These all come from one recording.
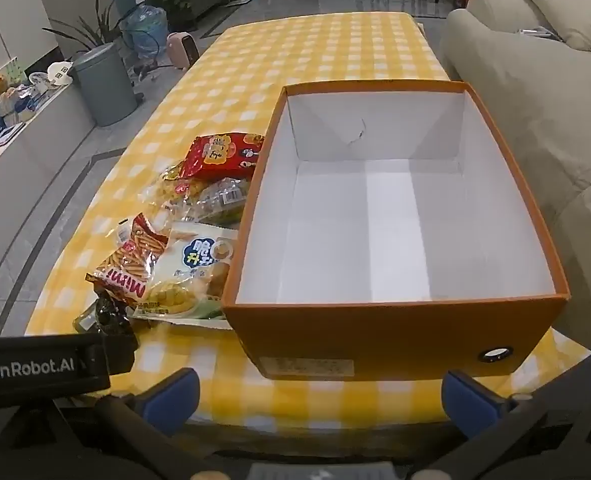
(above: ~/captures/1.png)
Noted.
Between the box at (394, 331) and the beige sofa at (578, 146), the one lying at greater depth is the beige sofa.
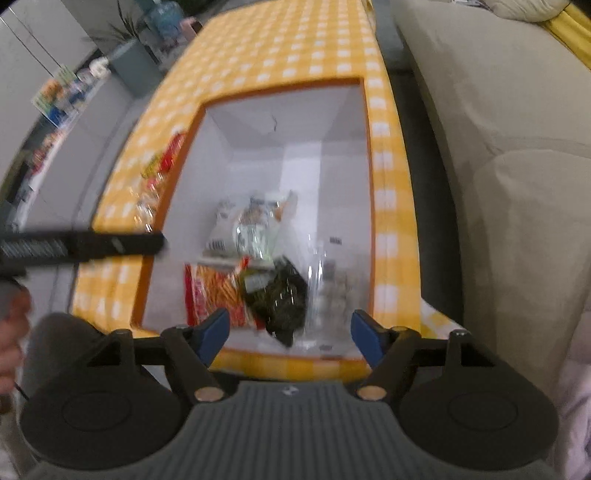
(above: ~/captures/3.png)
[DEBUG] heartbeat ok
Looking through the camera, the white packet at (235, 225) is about 313 mm away.
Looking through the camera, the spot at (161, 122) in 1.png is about 659 mm away.
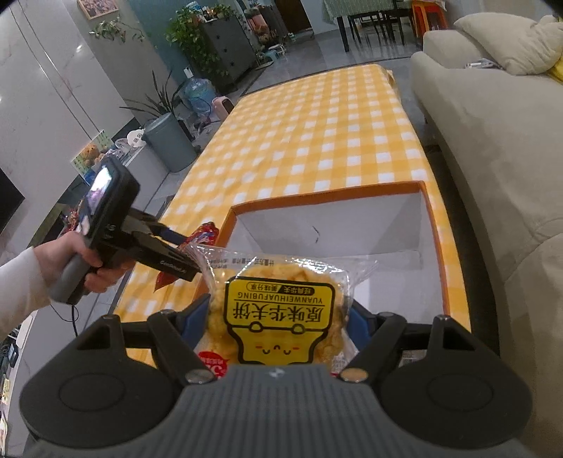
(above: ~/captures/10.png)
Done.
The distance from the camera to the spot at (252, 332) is 111 mm.
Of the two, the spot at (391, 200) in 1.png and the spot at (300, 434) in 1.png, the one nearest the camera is the spot at (300, 434) in 1.png.
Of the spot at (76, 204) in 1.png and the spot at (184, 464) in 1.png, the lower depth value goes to the spot at (184, 464) in 1.png.
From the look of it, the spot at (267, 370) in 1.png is 280 mm from the camera.
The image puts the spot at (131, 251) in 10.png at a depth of 230 mm.
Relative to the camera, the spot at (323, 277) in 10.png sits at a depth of 126 mm.
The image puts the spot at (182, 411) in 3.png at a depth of 48 mm.
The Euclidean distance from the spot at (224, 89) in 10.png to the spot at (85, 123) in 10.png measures 1803 mm.
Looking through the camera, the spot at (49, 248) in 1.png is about 1142 mm away.
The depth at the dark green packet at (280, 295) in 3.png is 284 mm.
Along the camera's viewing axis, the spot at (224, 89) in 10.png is 2724 mm out.
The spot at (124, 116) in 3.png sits 1456 mm from the camera.
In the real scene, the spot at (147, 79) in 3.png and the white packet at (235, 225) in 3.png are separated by 1784 mm, point to point.
